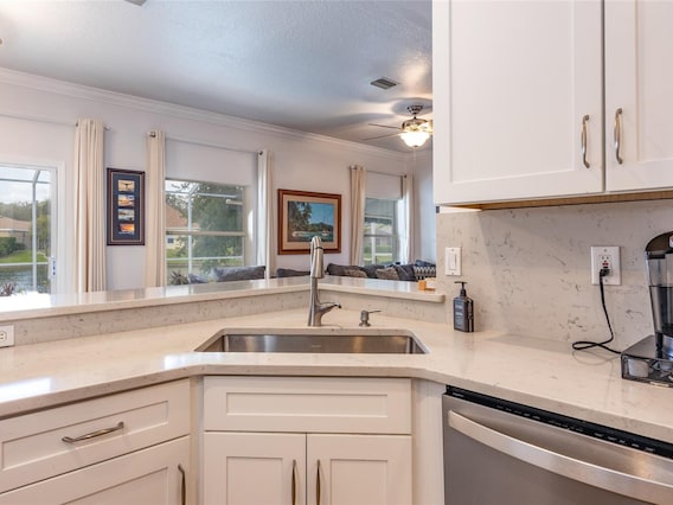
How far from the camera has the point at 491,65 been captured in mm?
1284

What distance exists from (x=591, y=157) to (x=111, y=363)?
56.8 inches

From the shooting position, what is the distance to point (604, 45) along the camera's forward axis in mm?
1059

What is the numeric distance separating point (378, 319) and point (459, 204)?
706mm

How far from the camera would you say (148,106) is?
4.27 meters

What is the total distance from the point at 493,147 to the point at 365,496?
1.09 m

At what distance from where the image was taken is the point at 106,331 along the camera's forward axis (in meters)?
1.61

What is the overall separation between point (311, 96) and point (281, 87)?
36 centimetres

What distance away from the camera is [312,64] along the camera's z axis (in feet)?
11.1

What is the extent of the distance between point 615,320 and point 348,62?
2766 millimetres

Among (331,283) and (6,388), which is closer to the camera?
(6,388)

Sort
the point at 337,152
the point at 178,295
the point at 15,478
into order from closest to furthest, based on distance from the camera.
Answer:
the point at 15,478 < the point at 178,295 < the point at 337,152

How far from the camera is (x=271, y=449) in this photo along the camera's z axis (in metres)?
1.21

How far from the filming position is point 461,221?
1711 mm

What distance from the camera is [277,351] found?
5.75ft

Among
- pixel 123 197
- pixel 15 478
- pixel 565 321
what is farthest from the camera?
pixel 123 197

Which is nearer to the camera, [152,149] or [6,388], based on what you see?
[6,388]

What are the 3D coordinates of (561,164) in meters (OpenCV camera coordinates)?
(0.61, -0.24, 1.14)

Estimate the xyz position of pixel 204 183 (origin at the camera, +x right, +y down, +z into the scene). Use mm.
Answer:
(-1498, -786, 4814)

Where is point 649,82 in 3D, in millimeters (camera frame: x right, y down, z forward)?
(747, -405, 1002)

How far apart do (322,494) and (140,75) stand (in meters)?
3.63

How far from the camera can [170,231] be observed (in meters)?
4.58
